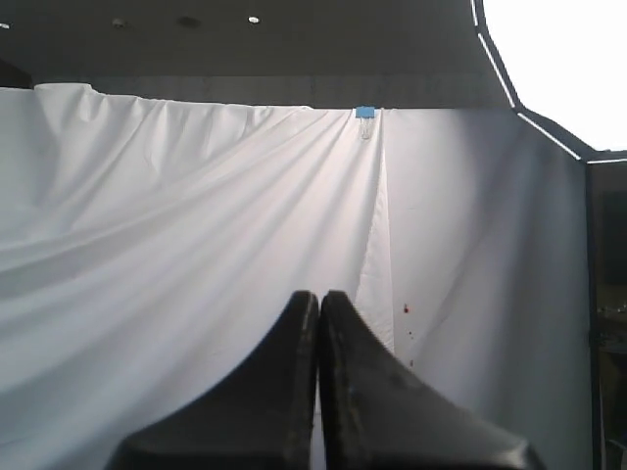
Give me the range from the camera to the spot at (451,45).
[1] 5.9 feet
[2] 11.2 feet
2
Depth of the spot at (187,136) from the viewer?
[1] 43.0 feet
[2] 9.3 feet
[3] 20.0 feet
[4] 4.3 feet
4
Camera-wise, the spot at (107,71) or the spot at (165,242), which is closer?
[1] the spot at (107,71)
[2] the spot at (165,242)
2
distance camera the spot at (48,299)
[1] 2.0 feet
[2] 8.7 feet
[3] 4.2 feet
3
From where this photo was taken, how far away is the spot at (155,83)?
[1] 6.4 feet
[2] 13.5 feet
2
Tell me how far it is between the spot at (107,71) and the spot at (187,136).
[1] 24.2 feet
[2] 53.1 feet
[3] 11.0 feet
3
